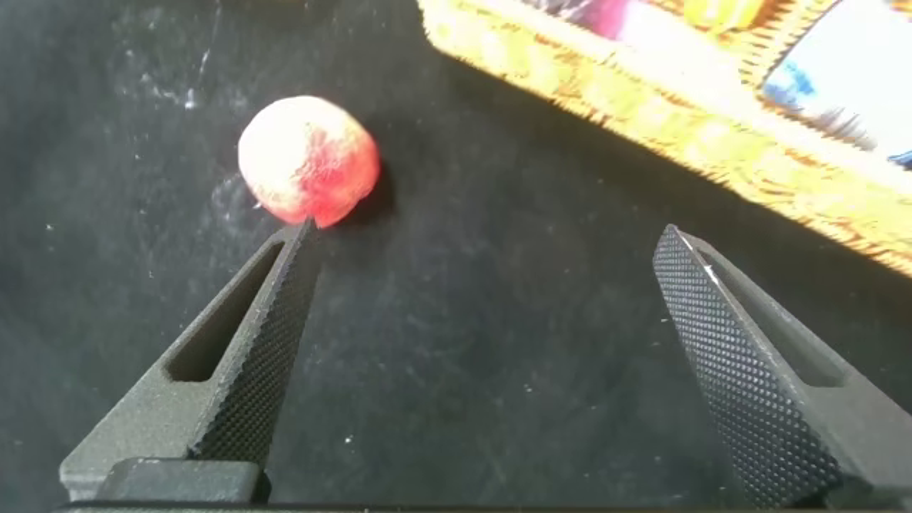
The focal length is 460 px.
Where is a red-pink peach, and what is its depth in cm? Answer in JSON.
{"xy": [308, 161], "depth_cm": 22.4}
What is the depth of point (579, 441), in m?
0.23
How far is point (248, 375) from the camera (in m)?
0.08
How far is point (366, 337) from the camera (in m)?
0.27
